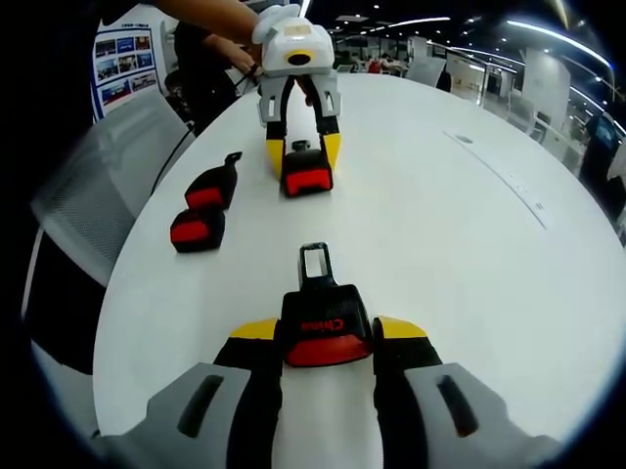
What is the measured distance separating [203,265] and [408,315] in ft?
0.574

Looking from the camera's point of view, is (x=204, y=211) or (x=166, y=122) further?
(x=166, y=122)

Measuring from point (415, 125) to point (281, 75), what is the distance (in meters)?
0.314

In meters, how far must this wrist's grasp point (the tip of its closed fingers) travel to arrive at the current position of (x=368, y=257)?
0.064

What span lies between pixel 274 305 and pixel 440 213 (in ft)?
0.594

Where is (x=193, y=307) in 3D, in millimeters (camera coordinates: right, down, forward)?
(-104, 64, 139)

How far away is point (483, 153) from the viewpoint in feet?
0.947

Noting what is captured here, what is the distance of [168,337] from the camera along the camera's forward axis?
0.387 feet

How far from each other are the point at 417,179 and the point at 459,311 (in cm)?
16.8

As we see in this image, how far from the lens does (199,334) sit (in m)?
0.123

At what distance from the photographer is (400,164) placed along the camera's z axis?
0.256 meters

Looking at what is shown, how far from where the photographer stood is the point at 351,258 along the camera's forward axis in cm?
16.3

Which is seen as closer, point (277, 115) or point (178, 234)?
point (178, 234)

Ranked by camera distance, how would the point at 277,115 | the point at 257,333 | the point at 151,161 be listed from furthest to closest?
1. the point at 151,161
2. the point at 277,115
3. the point at 257,333

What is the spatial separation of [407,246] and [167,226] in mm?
270

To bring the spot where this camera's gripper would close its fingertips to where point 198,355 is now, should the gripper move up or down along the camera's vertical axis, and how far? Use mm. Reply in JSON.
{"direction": "down", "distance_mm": 31}

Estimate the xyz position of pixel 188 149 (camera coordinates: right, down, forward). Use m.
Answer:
(-0.313, -0.192, 0.395)

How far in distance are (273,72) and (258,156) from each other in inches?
5.71

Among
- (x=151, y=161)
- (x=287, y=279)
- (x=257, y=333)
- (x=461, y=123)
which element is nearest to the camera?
(x=257, y=333)

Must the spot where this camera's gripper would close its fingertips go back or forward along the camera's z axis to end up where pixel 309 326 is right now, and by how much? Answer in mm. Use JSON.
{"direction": "back", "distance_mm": 25}

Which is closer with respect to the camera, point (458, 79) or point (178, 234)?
point (178, 234)

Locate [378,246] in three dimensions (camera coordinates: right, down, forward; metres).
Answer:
(0.049, 0.015, 0.168)

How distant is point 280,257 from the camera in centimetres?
16.9

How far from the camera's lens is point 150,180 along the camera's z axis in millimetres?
357

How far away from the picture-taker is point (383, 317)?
0.107 meters

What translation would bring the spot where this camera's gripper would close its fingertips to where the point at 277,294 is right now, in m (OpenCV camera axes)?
(-0.035, -0.013, 0.020)

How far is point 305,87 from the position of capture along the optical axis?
0.693ft
